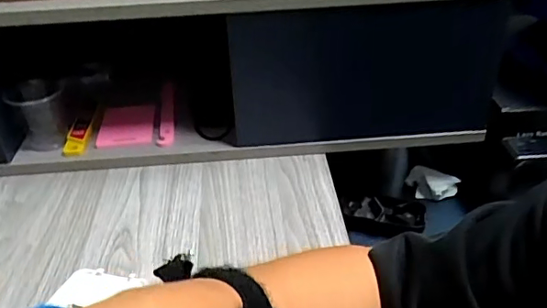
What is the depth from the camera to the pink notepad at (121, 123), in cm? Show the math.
Edges: (99, 128), (154, 124)
Actual size parallel to the image plane ≈ 7.1 cm
Size in pixels = √((154 − 99)² + (128 − 124)²) = 55 px
Focal length ≈ 530 px
Depth = focal length × actual size / size in pixels = 530 × 7.1 / 55 = 68.4 cm
